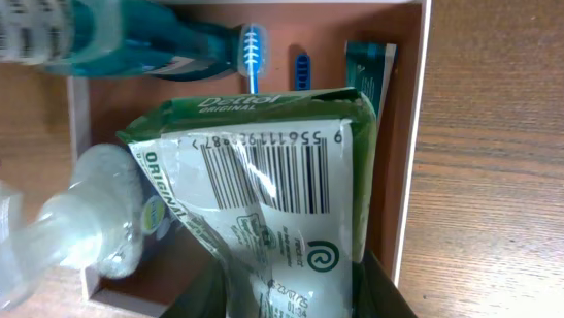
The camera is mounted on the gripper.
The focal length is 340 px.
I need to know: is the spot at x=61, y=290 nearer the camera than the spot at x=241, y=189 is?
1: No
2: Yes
1: No
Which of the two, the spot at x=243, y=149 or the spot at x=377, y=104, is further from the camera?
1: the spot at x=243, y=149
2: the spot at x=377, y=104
2: the spot at x=377, y=104
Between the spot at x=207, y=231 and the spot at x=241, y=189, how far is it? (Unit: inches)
0.6 inches
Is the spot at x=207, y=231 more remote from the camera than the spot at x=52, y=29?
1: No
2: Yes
1: No
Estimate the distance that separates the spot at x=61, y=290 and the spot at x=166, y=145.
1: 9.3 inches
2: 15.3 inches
2: 15.3 inches
